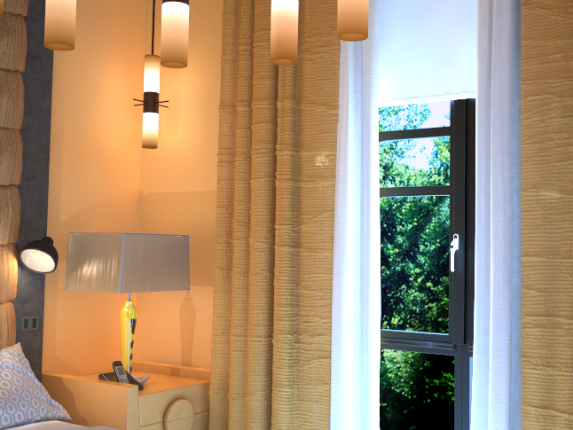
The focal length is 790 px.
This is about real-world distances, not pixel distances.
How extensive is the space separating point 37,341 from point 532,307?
253cm

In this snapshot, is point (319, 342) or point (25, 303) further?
point (25, 303)

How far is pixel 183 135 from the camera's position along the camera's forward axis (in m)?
4.67

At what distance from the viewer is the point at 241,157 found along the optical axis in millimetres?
4111

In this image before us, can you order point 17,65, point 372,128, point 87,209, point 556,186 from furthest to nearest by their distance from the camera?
point 87,209 → point 17,65 → point 372,128 → point 556,186

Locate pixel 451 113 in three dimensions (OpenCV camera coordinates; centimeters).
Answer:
(84, -52, 393)

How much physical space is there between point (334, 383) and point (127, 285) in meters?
1.13

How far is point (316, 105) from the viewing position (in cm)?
392

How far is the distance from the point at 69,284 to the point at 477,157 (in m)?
2.16

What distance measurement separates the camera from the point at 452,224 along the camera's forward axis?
3.90 metres

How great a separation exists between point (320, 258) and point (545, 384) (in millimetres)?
1224

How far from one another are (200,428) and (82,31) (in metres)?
2.31

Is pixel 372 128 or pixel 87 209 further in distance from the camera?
pixel 87 209

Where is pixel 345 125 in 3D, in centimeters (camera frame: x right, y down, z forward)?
(29, -44, 382)

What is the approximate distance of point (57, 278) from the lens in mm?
4359

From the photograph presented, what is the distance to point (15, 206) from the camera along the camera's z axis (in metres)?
4.05

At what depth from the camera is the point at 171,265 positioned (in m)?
4.19

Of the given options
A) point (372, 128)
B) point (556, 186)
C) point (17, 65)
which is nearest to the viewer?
point (556, 186)

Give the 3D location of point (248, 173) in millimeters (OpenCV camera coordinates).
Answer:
(-196, -218, 4123)

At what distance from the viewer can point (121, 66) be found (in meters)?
4.74

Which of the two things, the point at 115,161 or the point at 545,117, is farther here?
the point at 115,161

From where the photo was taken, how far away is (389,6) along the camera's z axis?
13.6 feet

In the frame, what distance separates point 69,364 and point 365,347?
1.71 metres
